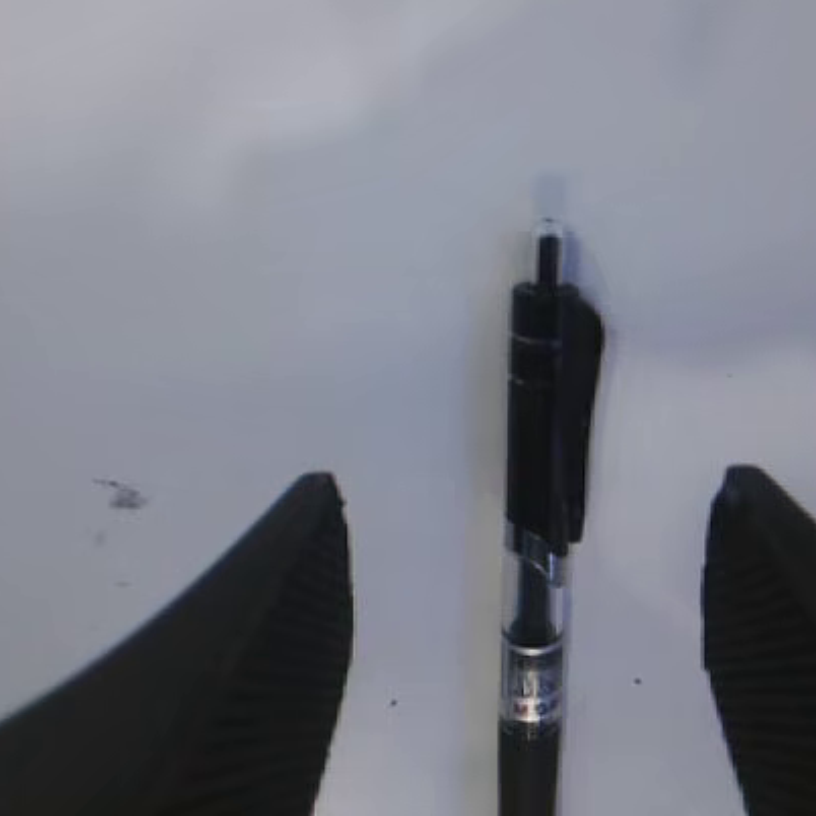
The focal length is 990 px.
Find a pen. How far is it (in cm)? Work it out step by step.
Location: (547, 431)
Edge pixels: (505, 517), (582, 519)
Span in pixels = √((582 - 505)² + (519 - 517)²) = 77 px
Actual span ≈ 1.4 cm
Distance from the camera = focal length × actual span / span in pixels = 990 × 1.4 / 77 = 18.0 cm
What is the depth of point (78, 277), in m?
0.17
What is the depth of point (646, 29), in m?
0.16
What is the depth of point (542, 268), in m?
0.17
